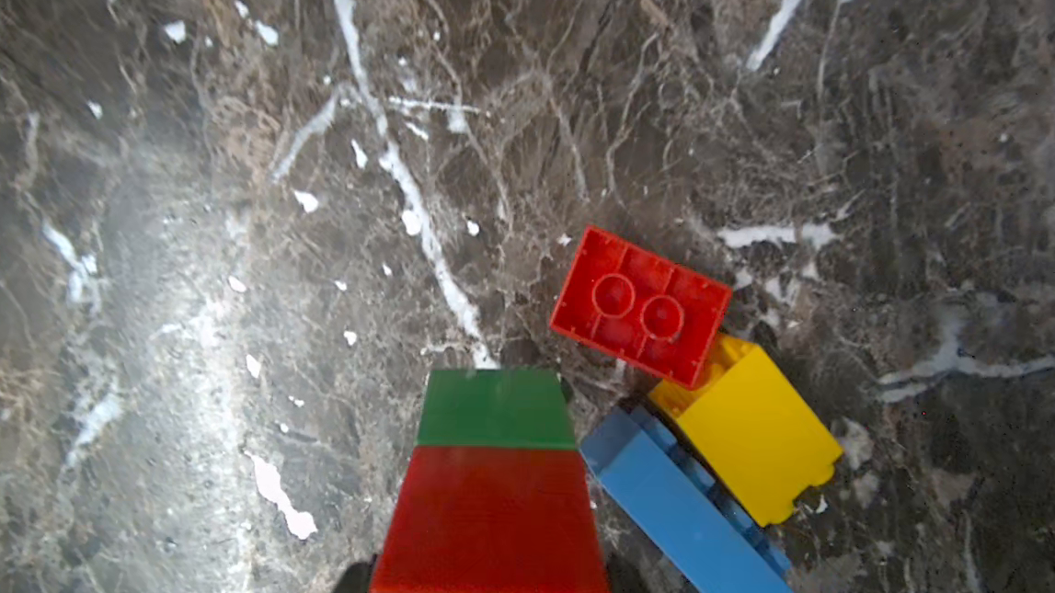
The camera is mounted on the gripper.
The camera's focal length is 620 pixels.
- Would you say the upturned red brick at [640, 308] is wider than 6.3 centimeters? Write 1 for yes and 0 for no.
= 0
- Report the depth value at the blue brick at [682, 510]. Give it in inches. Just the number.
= 7
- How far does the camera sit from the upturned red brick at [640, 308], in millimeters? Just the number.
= 190
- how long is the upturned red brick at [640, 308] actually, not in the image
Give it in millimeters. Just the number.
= 48
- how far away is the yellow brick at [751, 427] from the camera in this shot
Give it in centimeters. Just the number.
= 18
